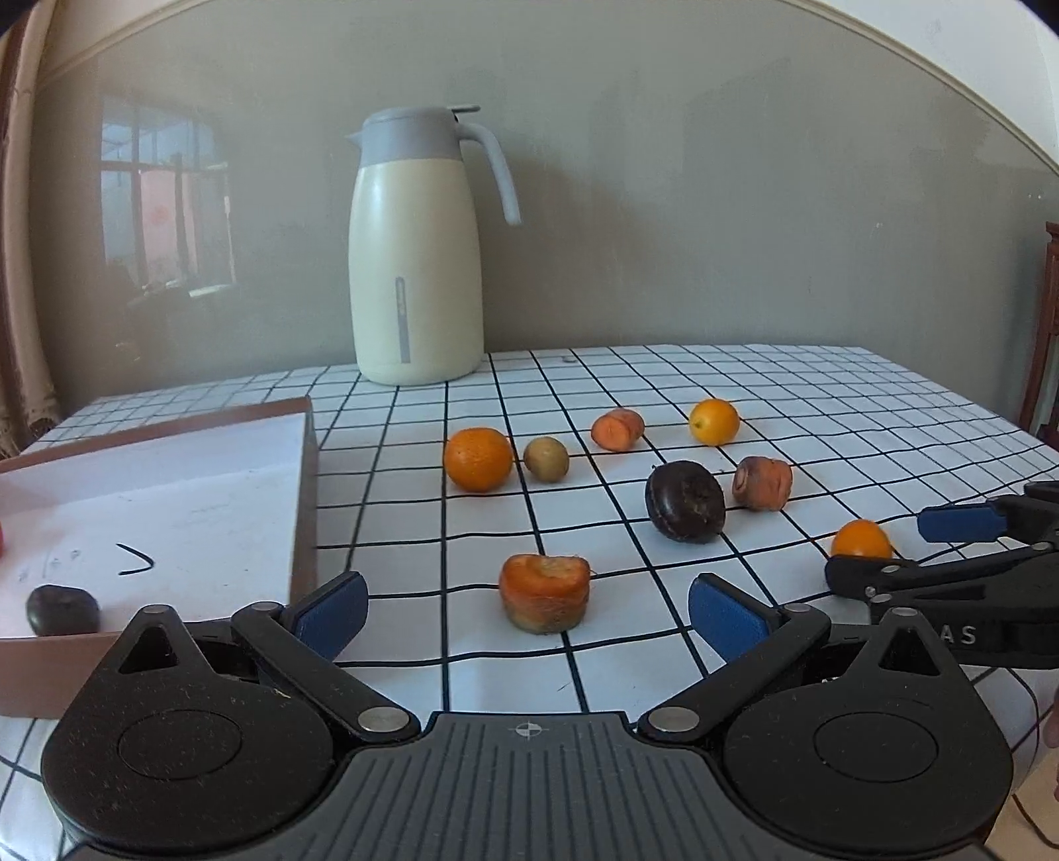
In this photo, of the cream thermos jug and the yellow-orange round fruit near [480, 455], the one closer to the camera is the yellow-orange round fruit.
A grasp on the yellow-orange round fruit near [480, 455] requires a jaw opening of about 40 millimetres.
